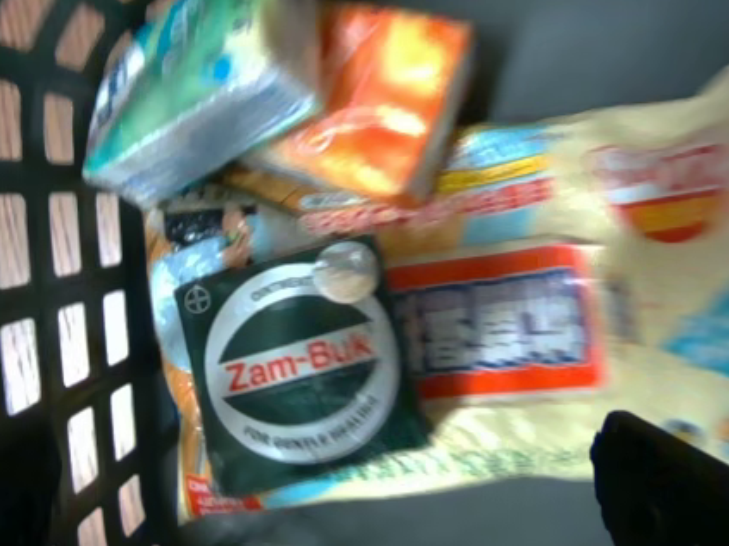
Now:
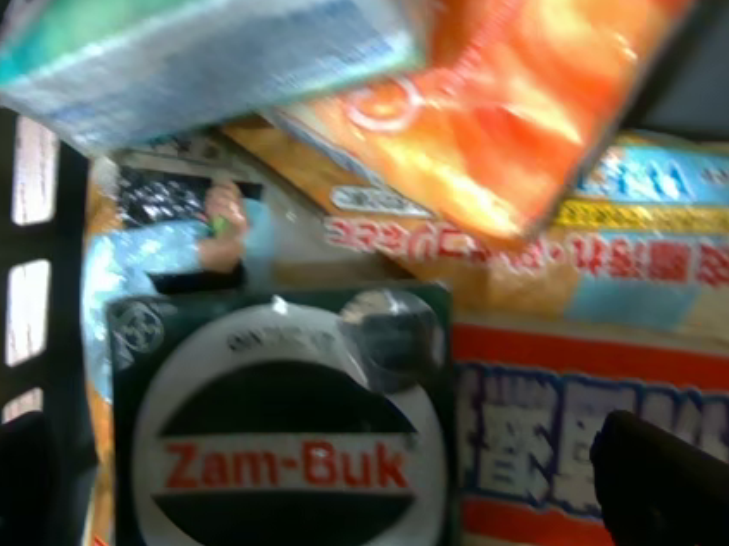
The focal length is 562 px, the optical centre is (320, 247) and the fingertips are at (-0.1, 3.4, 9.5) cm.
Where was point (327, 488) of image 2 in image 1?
[326, 368]
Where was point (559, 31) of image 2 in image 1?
[400, 76]
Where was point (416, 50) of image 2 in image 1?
[316, 103]
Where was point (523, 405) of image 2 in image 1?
[448, 308]
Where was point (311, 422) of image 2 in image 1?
[309, 331]
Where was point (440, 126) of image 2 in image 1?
[346, 141]
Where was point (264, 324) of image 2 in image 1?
[271, 280]
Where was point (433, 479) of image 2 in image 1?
[387, 344]
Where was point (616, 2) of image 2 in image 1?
[427, 54]
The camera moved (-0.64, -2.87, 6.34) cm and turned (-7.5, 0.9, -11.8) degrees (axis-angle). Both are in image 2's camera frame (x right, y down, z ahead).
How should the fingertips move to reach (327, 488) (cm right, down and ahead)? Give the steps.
Match in image 1: (326, 368)
Lens distortion: small
Corrected for the turn = (326, 368) rotated by (7.5, -0.9, 11.8) degrees = (300, 291)
Parallax in y = 291 - 488 = -197 px
Pixels from centre = 291 - 247 = 44 px
Depth = (focal length * move down - pixels from centre * move ahead) / parallax = (562 * (-2.87) - 44 * 6.34) / (-197) = (-1612.94 - 278.96) / (-197) = -1891.9 / (-197) = 9.6 cm
Right of the camera = (x - centre x) * depth / focal length = (327 - 320) * 9.6 / 562 = 0.1 cm
Down from the camera = (y - centre y) * depth / focal length = (488 - 247) * 9.6 / 562 = 4.1 cm
Offset = (right, down, depth) - fingertips = (0.1, 4.1, 9.6) - (-0.1, 3.4, 9.5) = (0.2, 0.7, 0.1) cm
Is that point where the fingertips would close? yes
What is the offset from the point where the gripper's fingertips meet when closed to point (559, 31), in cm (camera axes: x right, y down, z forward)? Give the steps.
Match in image 1: (400, 76)
Lens distortion: small
Corrected for the turn = (400, 76) rotated by (7.5, -0.9, 11.8) degrees = (437, 13)
Parallax in x = 437 - 559 = -122 px
Pixels from centre = 437 - 320 = 117 px
Depth = (focal length * move right - pixels from centre * move ahead) / parallax = (562 * (-0.64) - 117 * 6.34) / (-122) = (-359.68 - 741.78) / (-122) = -1101.46 / (-122) = 9.0 cm
Right of the camera = (x - centre x) * depth / focal length = (559 - 320) * 9.0 / 562 = 3.8 cm
Down from the camera = (y - centre y) * depth / focal length = (31 - 247) * 9.0 / 562 = -3.5 cm
Offset = (right, down, depth) - fingertips = (3.8, -3.5, 9.0) - (-0.1, 3.4, 9.5) = (3.9, -6.9, -0.5) cm
Is that point where the fingertips would close? no
